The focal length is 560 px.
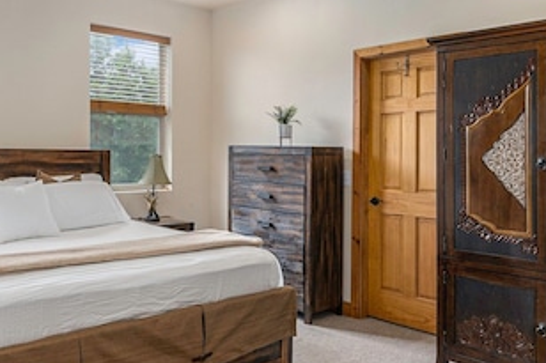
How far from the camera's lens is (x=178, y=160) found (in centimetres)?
533

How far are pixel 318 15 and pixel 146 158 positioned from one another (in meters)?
2.01

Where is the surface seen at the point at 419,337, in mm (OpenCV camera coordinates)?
(1004, 1089, 4215)

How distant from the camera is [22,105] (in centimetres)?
420

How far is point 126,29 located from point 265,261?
2789 mm

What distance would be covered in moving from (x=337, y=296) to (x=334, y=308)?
0.35 feet

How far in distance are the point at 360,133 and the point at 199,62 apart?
1.89m

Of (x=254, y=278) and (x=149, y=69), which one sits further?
(x=149, y=69)

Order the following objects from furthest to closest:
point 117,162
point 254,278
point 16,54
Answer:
1. point 117,162
2. point 16,54
3. point 254,278

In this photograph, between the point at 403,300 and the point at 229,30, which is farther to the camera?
the point at 229,30

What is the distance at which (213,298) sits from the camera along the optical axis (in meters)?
2.85

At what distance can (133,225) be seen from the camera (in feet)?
12.8

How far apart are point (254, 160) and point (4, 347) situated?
9.29 ft

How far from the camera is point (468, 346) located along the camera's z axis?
129 inches

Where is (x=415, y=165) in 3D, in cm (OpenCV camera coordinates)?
(102, -13, 430)

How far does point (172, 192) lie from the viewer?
5303 millimetres

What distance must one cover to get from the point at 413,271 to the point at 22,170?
3025mm

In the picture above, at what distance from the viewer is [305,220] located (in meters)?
4.36

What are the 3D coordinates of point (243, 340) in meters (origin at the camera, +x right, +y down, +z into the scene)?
(-0.16, 0.82, 2.96)

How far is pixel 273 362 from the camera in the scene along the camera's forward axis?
3210 millimetres

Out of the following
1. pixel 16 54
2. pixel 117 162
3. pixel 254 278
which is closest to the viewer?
pixel 254 278

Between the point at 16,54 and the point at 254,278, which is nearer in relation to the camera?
the point at 254,278

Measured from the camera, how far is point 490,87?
315 centimetres
